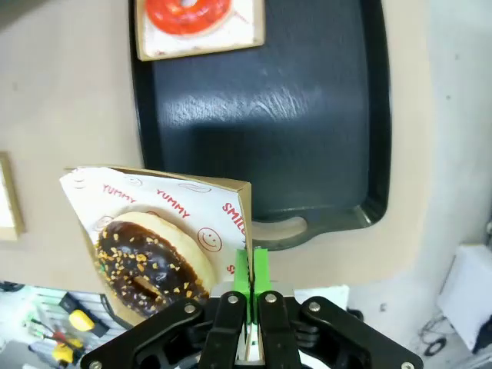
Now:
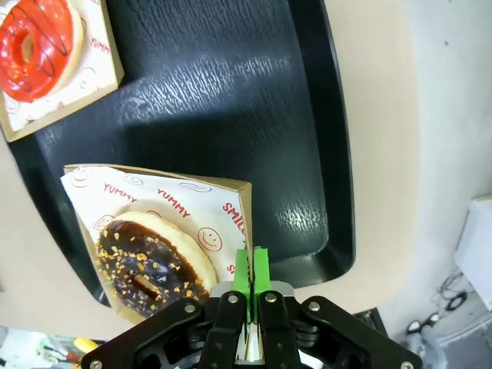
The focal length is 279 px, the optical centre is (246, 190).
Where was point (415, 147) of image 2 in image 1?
[429, 135]
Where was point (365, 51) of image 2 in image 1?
[402, 64]
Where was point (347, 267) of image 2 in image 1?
[382, 216]
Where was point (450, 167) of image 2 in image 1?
[441, 212]
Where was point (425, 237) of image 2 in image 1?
[412, 277]
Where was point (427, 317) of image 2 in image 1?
hidden
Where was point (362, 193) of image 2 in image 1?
[393, 162]
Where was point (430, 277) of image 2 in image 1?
[412, 319]
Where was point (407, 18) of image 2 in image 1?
[428, 48]
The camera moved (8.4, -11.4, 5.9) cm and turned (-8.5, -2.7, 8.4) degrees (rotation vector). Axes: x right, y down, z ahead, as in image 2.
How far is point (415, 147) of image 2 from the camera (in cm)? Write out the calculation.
In image 1: (429, 135)
Lens distortion: too large to triangulate
Estimated depth: about 22.3 cm
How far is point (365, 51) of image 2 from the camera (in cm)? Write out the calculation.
In image 1: (402, 64)
Lens distortion: too large to triangulate
Estimated depth: about 18.7 cm
